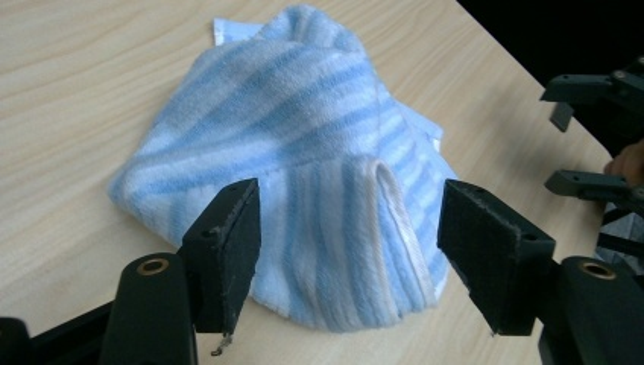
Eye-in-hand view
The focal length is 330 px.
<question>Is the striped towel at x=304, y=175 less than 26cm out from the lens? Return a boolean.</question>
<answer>true</answer>
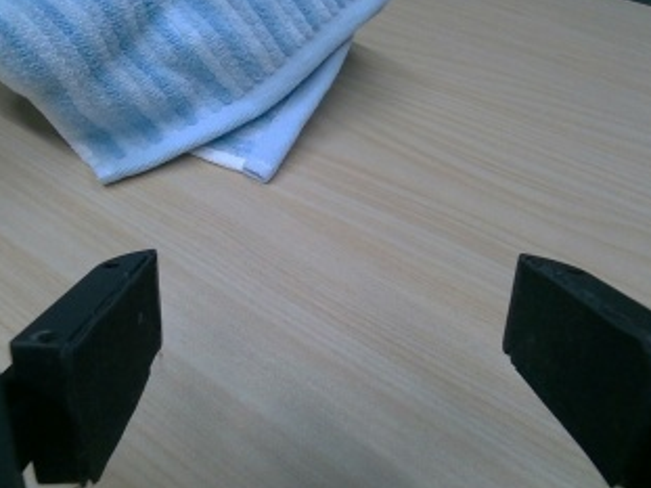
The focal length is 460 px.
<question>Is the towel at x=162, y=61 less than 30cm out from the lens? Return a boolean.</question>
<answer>true</answer>
